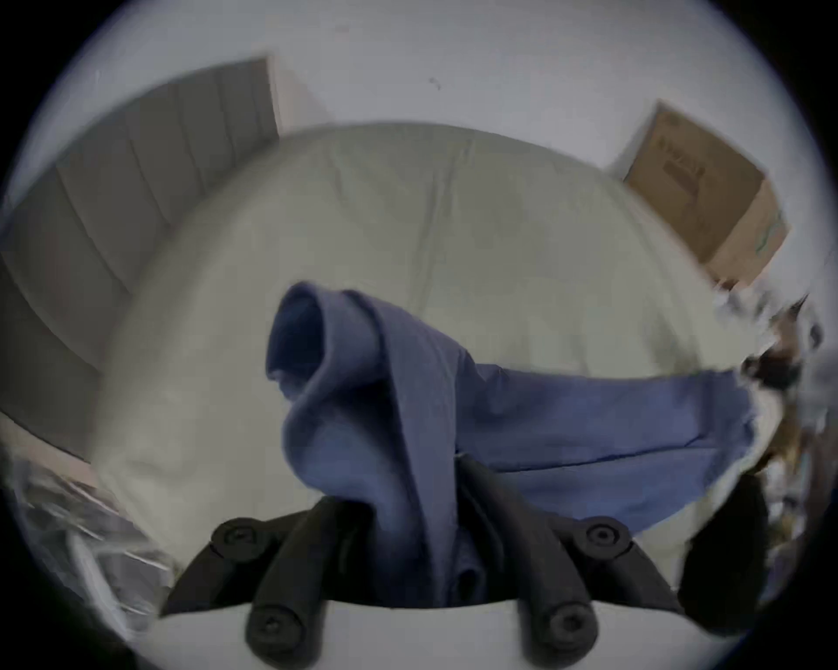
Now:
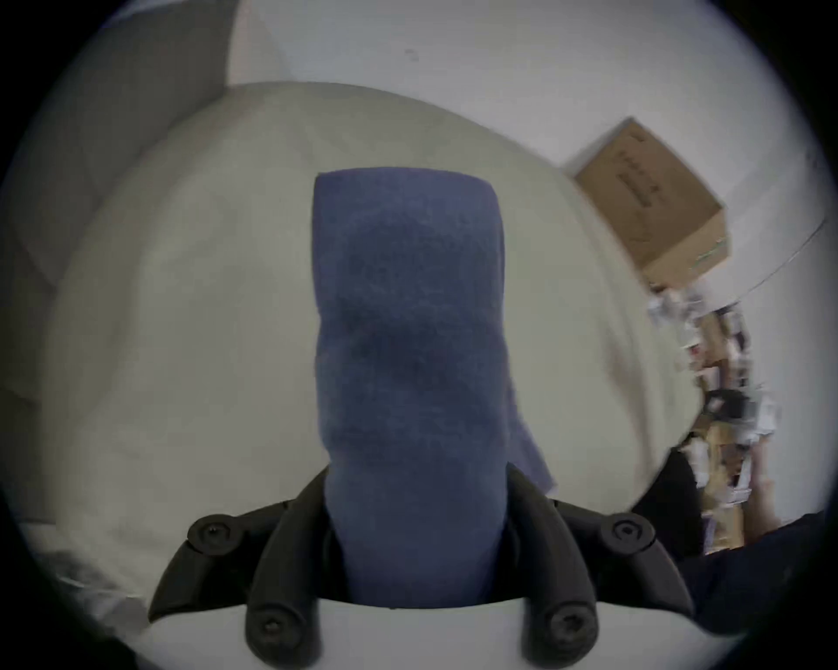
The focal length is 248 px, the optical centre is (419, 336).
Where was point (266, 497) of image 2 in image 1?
[256, 436]
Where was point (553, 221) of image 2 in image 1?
[590, 218]
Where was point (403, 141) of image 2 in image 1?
[429, 168]
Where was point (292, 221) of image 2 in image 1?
[322, 242]
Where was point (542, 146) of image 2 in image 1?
[584, 153]
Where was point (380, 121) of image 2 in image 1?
[410, 155]
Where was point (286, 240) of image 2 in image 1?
[314, 255]
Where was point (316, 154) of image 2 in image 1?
[349, 190]
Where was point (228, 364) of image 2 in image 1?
[258, 338]
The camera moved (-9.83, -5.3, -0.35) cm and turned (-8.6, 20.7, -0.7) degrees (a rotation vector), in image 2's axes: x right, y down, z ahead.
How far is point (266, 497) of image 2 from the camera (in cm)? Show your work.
Match in image 1: (256, 436)
Lens distortion: too large to triangulate
Depth ~ 13.7 cm
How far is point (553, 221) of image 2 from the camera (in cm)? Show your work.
Match in image 1: (590, 218)
Lens distortion: too large to triangulate
Depth ~ 47.4 cm
